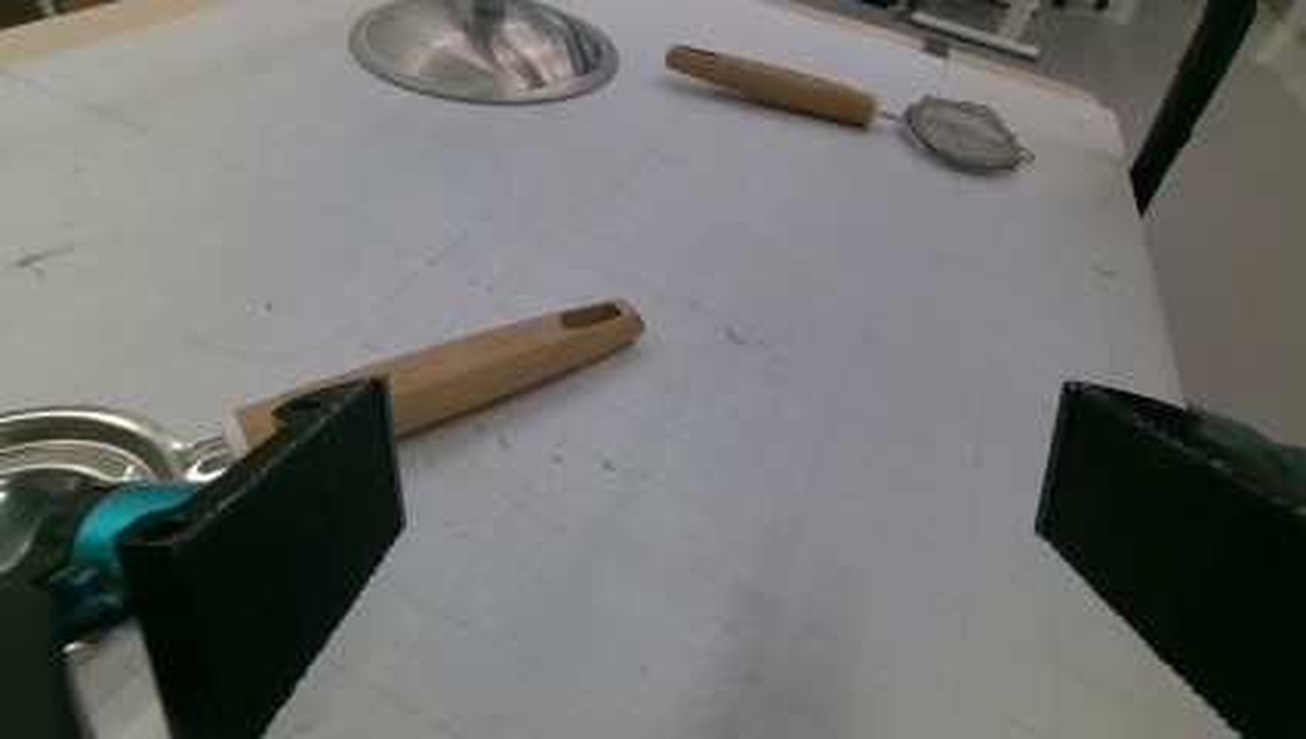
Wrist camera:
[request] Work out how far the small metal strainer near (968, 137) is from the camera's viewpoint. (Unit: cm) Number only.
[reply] 38.3
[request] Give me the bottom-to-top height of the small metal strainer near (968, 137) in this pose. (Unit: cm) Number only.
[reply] 1.9
